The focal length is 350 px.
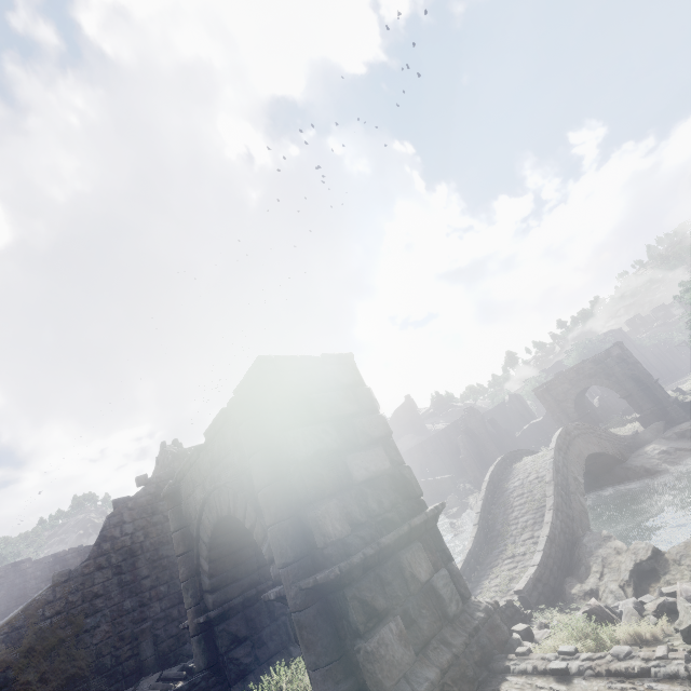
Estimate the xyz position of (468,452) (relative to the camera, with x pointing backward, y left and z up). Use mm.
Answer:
(-37625, -13345, -11699)

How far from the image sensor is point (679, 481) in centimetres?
1709

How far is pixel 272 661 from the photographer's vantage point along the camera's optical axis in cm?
859

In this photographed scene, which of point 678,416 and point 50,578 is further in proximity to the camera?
point 50,578

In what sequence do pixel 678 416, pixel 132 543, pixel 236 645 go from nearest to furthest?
pixel 236 645
pixel 132 543
pixel 678 416

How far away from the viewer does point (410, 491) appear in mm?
6824

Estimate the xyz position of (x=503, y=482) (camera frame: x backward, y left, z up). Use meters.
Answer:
(-17.94, -8.21, -7.09)

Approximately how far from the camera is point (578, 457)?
1639 centimetres

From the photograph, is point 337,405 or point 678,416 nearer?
point 337,405

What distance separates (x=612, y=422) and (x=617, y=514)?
1803 centimetres

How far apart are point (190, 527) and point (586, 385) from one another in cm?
3102

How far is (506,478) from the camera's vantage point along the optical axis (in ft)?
59.2

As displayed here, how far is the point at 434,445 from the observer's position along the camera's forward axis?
52.1m

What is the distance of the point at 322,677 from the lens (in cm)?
492

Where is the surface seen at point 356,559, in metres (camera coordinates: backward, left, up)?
(-5.20, -0.17, -3.22)

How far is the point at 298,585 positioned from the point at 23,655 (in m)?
11.5

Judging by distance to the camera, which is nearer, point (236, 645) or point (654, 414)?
point (236, 645)

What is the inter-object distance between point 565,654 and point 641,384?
28839mm

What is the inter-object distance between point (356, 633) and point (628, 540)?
15.9 m

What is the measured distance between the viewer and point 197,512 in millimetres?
9273

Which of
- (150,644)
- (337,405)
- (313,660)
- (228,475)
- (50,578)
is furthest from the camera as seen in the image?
(50,578)

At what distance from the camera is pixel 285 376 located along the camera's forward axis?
6812 millimetres

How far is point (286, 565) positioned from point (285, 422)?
2247mm
